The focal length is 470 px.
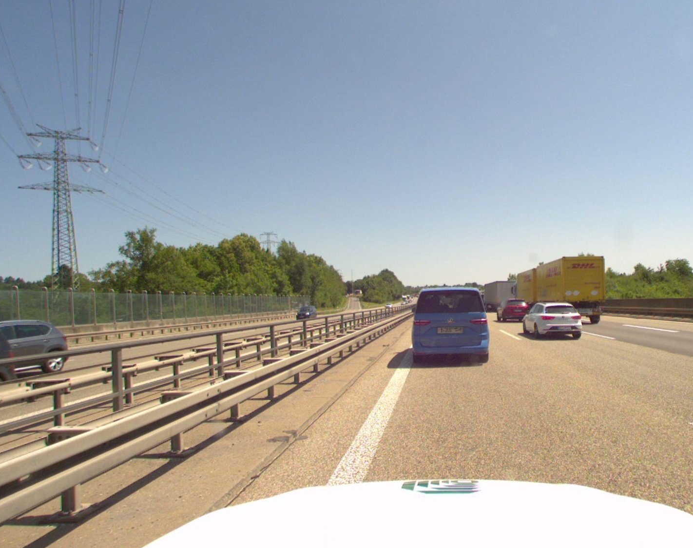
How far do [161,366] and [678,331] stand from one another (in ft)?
66.2

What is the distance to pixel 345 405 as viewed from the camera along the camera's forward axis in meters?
6.98

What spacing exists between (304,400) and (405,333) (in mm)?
15353

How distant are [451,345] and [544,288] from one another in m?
23.8

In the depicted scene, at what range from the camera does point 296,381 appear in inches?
344

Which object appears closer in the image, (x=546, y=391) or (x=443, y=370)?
(x=546, y=391)

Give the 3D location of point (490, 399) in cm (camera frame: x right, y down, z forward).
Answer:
(222, 189, 688)

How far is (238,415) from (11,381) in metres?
2.66

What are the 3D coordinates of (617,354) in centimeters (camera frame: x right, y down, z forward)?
(735, 211, 1160)

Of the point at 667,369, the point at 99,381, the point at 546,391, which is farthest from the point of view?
the point at 667,369

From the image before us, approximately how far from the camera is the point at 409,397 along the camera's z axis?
732 centimetres

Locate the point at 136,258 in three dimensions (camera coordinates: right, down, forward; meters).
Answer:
(-33.17, -2.29, 85.38)

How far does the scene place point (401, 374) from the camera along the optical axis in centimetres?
965

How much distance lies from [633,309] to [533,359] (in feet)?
93.6

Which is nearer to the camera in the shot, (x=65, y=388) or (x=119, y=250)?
(x=65, y=388)

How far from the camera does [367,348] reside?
14.5 m

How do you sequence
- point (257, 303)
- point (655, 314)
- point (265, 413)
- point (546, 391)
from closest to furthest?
point (265, 413), point (546, 391), point (655, 314), point (257, 303)

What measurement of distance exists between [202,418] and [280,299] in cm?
7184

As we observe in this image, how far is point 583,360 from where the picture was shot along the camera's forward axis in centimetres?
1055

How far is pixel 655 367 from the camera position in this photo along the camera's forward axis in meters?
9.14

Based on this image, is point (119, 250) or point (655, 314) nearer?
point (655, 314)

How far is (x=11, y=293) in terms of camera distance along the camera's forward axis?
3112 cm

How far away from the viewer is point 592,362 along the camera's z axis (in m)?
10.1
